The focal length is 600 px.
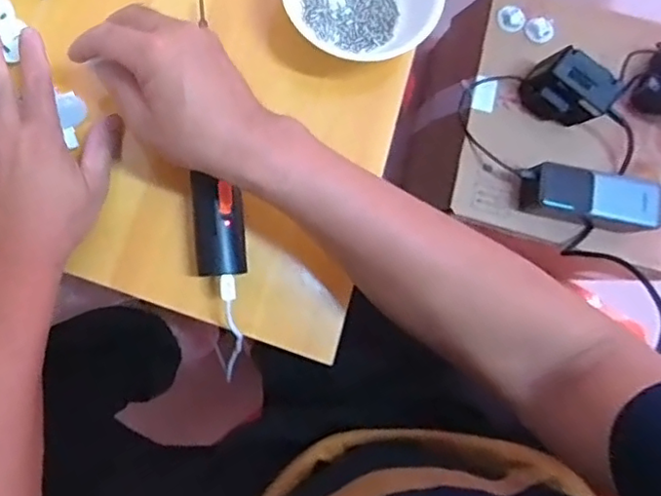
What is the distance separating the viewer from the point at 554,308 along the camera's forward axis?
37.8 centimetres

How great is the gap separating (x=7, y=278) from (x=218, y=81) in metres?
0.182

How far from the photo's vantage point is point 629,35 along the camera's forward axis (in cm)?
80.8

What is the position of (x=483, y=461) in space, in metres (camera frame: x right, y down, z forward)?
(0.100, 0.146, 0.504)

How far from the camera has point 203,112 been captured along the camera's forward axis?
13.29 inches

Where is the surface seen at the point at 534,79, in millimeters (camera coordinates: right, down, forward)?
(234, -206, 760)

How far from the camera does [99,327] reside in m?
0.694

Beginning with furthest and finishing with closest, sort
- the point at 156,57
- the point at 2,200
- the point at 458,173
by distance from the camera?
the point at 458,173 > the point at 2,200 > the point at 156,57

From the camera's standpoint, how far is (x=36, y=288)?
362mm

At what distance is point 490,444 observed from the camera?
506 millimetres

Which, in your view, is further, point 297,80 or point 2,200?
point 297,80

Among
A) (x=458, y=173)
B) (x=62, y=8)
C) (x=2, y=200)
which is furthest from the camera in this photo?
(x=458, y=173)

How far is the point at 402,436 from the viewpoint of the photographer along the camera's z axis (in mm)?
518

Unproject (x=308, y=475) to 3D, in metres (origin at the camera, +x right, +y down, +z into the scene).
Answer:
(-0.024, 0.170, 0.510)

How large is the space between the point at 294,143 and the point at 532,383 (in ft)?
0.596

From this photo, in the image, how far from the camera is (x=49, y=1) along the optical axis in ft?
1.375

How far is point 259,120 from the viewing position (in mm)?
356

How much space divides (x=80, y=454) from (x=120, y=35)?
15.65 inches

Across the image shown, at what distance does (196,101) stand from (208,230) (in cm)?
10.7

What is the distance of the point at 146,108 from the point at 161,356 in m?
0.478

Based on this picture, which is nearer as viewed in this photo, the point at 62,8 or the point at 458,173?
the point at 62,8

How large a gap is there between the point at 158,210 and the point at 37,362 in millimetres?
136

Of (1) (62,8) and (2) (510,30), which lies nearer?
(1) (62,8)
